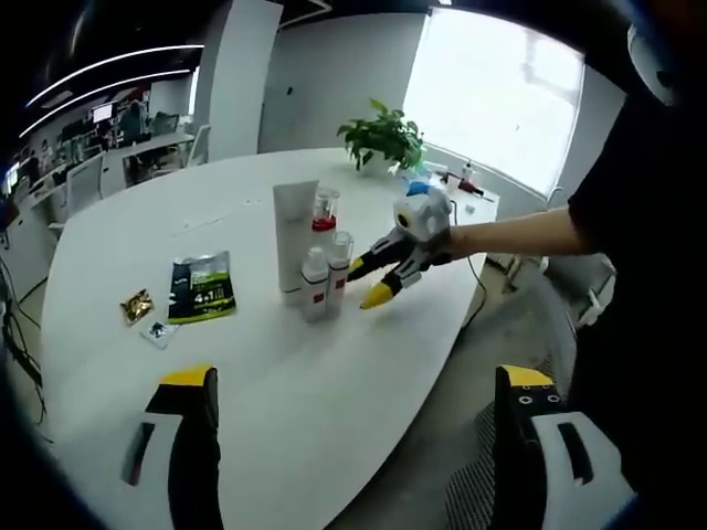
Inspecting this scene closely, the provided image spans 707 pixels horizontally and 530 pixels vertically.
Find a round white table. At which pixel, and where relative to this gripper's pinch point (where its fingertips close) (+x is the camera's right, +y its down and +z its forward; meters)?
(276, 375), offset (-0.097, 0.085, 0.127)

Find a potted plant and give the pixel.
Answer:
(382, 133)

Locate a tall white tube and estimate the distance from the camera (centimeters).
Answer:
(293, 243), 28.2 centimeters

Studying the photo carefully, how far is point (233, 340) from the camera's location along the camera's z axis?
0.895 ft

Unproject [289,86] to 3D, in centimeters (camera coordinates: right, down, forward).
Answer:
(-102.1, -268.1, 265.2)

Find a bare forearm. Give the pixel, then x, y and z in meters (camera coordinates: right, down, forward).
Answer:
[507, 234], at (0.243, -0.049, 0.322)

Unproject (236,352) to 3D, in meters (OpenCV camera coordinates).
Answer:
(-0.157, 0.114, 0.259)

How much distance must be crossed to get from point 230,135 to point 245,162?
208.4 cm

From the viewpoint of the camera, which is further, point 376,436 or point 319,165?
point 319,165

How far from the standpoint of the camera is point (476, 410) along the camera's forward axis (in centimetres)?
22.8

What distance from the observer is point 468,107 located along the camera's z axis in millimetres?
1779

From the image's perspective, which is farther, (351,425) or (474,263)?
(474,263)

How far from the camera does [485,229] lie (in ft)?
1.11

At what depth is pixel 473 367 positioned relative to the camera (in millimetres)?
291

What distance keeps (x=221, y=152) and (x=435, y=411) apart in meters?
3.19

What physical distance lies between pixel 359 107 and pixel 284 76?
5.105ft

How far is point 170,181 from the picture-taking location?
2.153 feet

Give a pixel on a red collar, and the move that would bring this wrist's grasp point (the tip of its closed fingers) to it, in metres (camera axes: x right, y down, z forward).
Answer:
(324,225), offset (-0.042, -0.103, 0.182)

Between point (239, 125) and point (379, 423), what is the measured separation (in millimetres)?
3232

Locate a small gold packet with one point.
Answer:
[137,304]

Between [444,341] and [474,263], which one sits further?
[474,263]

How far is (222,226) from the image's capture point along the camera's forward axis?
475mm

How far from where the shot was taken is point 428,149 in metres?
2.21
